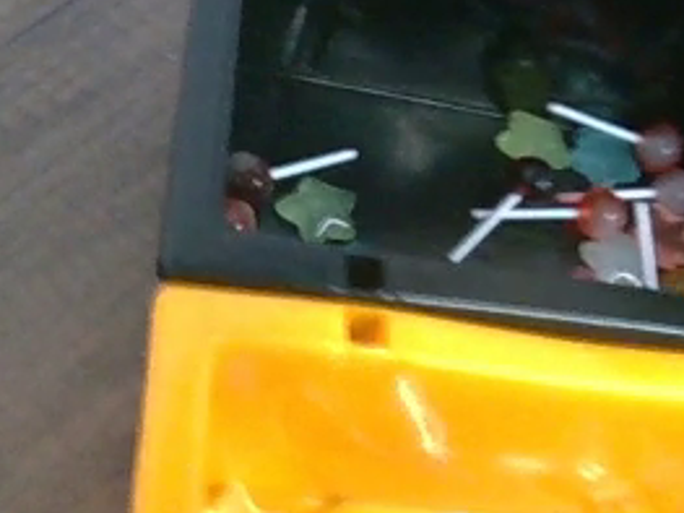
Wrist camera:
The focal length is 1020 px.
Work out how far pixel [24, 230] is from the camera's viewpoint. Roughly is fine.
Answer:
25 centimetres.
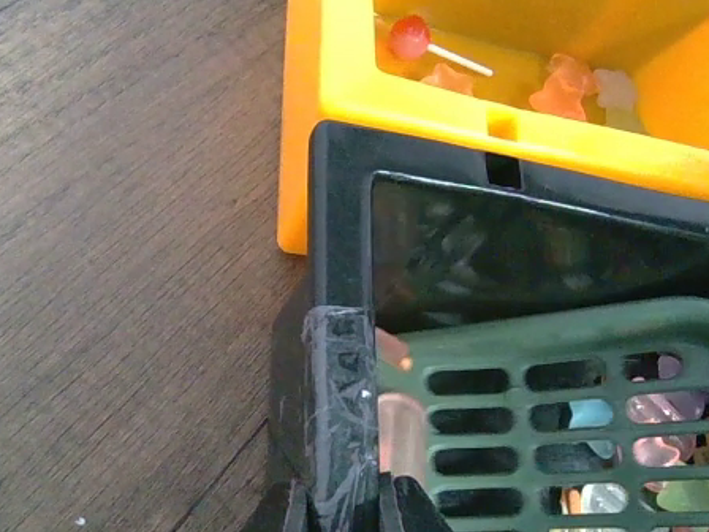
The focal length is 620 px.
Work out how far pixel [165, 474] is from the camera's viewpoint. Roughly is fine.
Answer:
15 centimetres.
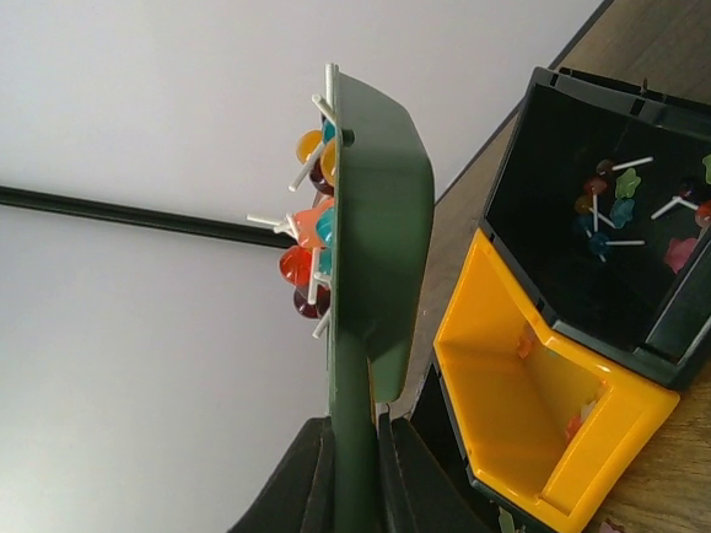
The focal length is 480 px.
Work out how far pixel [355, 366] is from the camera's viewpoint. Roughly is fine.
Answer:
10 centimetres.
